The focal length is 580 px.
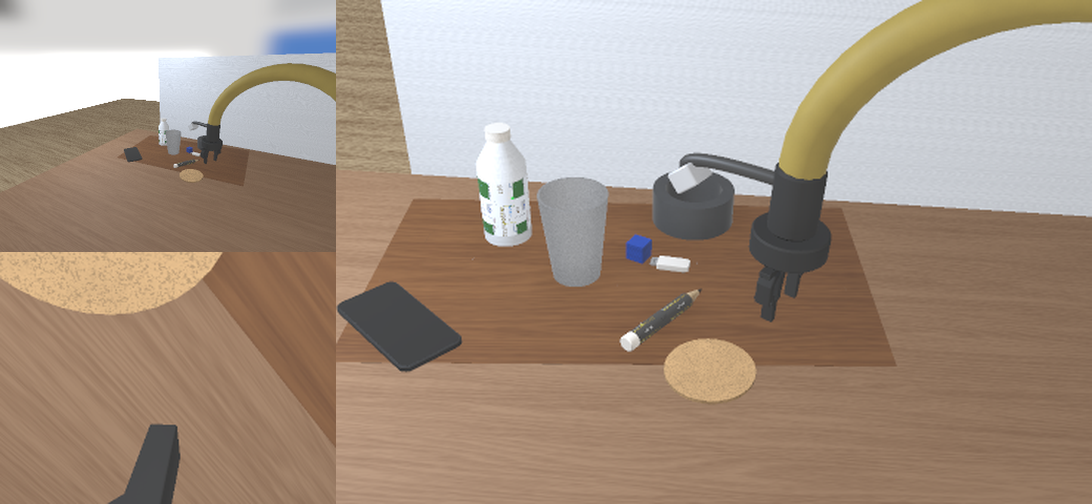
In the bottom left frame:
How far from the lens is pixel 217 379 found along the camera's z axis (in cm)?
22.7

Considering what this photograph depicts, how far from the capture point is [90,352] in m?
0.230

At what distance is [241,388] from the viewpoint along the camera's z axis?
22.7 centimetres

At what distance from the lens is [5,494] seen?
0.297m

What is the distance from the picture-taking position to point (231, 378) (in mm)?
225

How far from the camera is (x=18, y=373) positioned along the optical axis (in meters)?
0.244

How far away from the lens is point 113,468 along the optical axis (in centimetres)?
27.2

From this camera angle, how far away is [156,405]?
0.792ft
